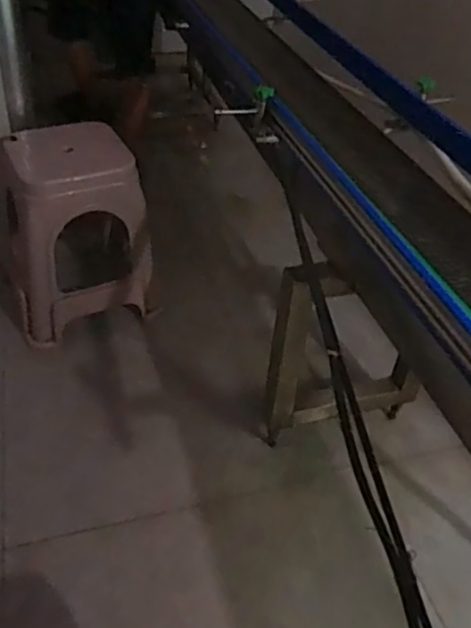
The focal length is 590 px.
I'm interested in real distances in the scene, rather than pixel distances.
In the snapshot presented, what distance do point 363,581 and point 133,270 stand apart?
0.881m

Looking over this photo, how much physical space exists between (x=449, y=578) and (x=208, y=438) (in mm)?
565

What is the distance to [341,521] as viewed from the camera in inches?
50.34

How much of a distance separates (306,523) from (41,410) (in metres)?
0.653

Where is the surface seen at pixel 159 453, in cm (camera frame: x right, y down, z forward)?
(-17.5, 31.3, 138.3)

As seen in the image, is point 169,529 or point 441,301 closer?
point 441,301

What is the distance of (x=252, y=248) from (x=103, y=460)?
102.2cm

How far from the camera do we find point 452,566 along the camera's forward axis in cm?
128.6

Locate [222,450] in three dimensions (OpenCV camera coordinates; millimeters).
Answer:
(-31, 306, 1393)

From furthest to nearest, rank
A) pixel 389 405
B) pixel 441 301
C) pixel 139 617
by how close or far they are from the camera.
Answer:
pixel 389 405 → pixel 139 617 → pixel 441 301

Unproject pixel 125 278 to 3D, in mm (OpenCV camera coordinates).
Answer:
(-291, -96, 1550)

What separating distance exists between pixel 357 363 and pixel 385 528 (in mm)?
616

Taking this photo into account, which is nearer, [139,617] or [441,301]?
[441,301]

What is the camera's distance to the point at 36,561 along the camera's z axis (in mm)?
1143

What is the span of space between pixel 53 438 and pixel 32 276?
0.399 metres

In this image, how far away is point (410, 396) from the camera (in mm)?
1470

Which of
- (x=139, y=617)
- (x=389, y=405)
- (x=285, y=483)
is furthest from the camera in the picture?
(x=389, y=405)

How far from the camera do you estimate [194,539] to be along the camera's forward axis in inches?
47.67

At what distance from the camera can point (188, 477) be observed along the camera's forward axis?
1.344 metres

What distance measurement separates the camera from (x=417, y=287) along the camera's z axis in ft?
2.605

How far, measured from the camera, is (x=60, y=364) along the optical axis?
149.0cm

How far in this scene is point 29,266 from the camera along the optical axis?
4.783 ft

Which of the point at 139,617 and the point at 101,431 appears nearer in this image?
the point at 139,617
